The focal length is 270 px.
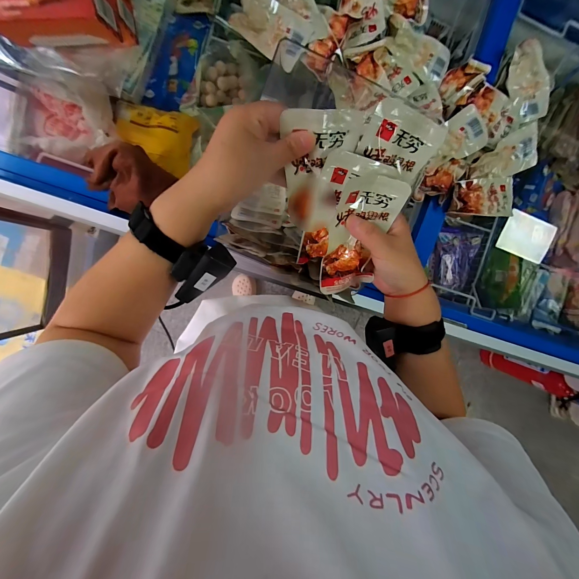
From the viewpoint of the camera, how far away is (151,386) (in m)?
0.190

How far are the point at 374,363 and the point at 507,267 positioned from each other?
0.691 m

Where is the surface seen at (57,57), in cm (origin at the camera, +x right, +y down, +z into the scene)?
(-40.2, -40.2, 45.9)

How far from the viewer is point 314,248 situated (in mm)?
328

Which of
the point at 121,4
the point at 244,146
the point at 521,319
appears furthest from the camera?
the point at 521,319

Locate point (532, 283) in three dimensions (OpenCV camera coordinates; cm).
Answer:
(66.8, -1.7, 73.0)

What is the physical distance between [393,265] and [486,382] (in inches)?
58.36

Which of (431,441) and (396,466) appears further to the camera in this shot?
(431,441)

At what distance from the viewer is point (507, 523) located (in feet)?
0.559

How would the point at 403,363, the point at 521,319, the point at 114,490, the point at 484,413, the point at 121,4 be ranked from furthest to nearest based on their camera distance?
the point at 484,413 → the point at 521,319 → the point at 121,4 → the point at 403,363 → the point at 114,490

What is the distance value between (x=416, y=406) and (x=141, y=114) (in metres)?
0.719

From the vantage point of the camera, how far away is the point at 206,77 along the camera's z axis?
0.621 metres

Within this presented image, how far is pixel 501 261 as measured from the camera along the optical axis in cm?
71.3

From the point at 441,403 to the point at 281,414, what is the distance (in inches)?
10.24

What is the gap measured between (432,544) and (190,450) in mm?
144

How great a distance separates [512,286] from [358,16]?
0.697 meters

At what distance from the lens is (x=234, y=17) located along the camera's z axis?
0.462 meters

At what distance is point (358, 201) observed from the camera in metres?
0.288

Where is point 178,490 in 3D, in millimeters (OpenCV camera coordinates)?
(-59, 106, 140)

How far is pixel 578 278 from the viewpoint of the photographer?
71.5 centimetres

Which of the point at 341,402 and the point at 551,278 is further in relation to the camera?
the point at 551,278

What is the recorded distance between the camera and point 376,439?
7.34 inches
